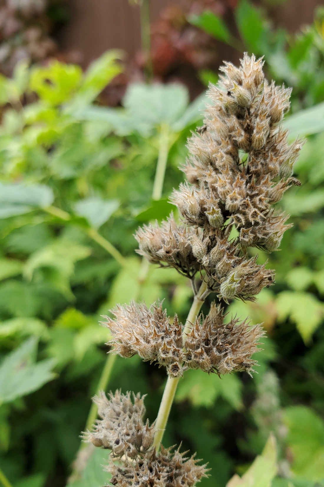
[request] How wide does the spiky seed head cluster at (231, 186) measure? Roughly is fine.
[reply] Close to 4 cm.
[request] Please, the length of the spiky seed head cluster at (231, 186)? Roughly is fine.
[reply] 9 cm, roughly.
